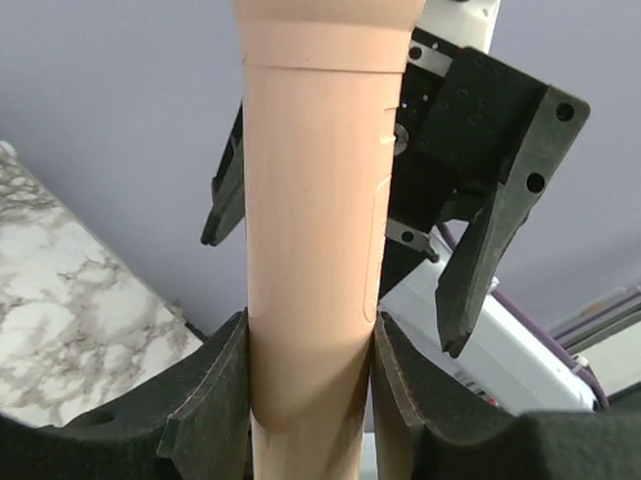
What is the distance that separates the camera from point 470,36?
0.753ft

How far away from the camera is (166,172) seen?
2.208 feet

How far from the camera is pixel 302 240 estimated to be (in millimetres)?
109

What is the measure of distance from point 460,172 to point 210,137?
1.545 ft

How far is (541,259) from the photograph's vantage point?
0.661 m

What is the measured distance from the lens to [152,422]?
2.78 inches

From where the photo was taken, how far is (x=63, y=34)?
61.0 centimetres

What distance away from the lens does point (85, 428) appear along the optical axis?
6.5 centimetres

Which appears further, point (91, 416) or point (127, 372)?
point (127, 372)

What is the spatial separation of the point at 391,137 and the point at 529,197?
111 mm

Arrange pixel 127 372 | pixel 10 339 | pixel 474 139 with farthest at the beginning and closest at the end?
pixel 127 372 → pixel 10 339 → pixel 474 139

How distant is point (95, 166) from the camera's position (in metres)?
0.678

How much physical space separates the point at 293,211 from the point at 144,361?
0.573 m

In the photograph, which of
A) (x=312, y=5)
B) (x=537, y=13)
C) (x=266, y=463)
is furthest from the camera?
(x=537, y=13)

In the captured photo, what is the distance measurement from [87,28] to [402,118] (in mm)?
516

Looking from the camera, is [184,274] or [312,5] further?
[184,274]

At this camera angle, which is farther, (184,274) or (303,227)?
(184,274)

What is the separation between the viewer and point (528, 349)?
0.344 metres

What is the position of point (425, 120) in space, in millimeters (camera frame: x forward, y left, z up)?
(226, -47, 54)

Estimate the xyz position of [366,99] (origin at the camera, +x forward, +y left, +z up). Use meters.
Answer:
(0.101, -0.009, 0.028)

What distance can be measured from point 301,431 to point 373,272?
0.045m

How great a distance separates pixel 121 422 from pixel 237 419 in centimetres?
4.4

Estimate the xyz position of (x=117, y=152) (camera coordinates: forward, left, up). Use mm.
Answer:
(667, 264, 114)
